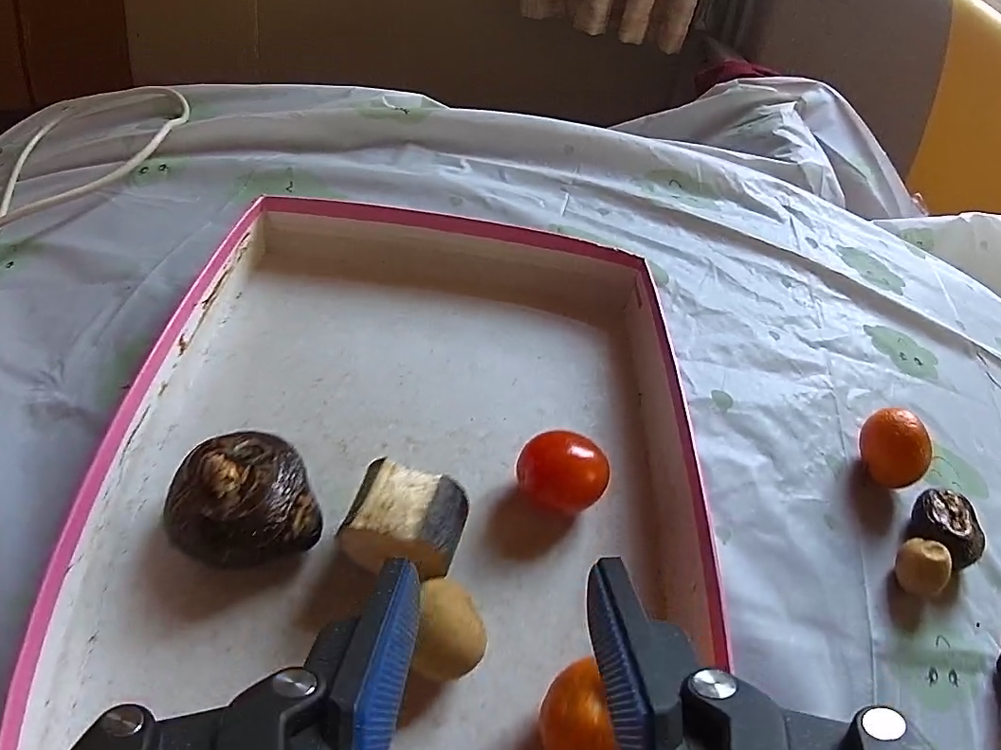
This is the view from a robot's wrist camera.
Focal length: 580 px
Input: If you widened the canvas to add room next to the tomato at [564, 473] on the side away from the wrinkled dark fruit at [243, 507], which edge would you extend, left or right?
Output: right
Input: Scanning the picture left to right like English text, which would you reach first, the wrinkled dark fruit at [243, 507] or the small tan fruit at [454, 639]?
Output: the wrinkled dark fruit
